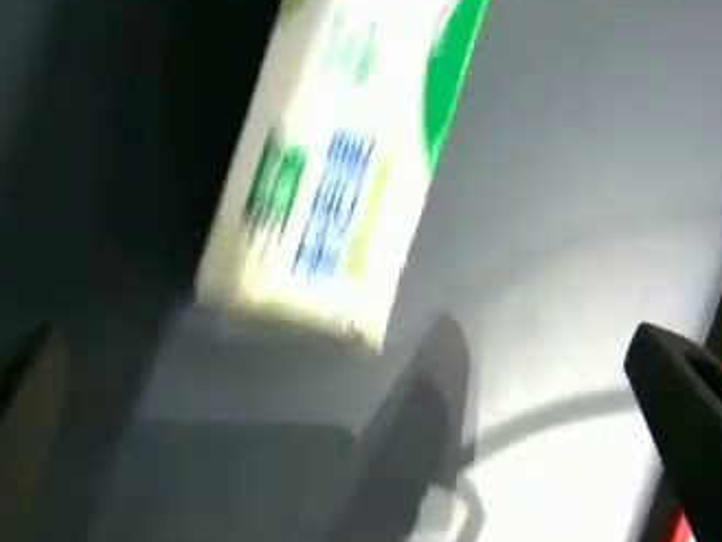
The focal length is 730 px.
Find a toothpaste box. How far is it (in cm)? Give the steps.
Pixel: (369, 53)
Endpoints: (251, 105), (435, 163)
Size in pixels = √((435 - 251)² + (163 - 105)²) = 193 px
Real size ≈ 4.0 cm
Depth = focal length · real size / size in pixels = 730 · 4.0 / 193 = 15.1 cm
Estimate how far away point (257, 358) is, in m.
0.191
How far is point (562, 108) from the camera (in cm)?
18.6
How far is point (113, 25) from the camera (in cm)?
19.5
